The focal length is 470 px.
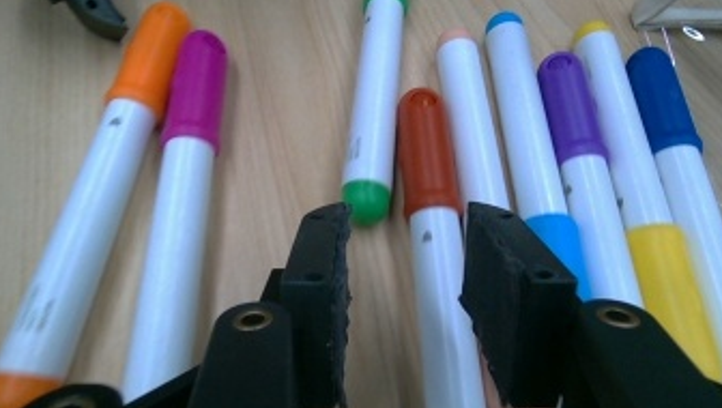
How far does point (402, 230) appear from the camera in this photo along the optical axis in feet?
0.475

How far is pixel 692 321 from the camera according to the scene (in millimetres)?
122

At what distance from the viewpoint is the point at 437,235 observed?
0.421 feet

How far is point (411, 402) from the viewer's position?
0.399 ft

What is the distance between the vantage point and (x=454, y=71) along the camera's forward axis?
16.0 cm

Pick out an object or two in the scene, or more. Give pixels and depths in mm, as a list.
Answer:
- ungripped red-capped marker (435, 230): 129 mm

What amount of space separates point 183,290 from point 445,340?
6.7cm

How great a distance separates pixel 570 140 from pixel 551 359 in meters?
0.098

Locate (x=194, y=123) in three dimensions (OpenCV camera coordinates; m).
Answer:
(-0.049, -0.024, 0.138)

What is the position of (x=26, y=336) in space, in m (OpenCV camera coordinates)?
(-0.078, 0.031, 0.110)

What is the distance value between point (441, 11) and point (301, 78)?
0.223 feet

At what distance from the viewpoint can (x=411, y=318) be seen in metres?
0.132

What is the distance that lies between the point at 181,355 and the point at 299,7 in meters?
0.140

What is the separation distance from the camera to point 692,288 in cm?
12.7

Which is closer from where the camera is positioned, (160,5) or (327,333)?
(327,333)

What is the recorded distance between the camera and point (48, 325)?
112mm

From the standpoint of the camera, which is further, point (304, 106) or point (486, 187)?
point (304, 106)

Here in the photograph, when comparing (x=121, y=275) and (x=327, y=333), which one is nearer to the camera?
(x=327, y=333)
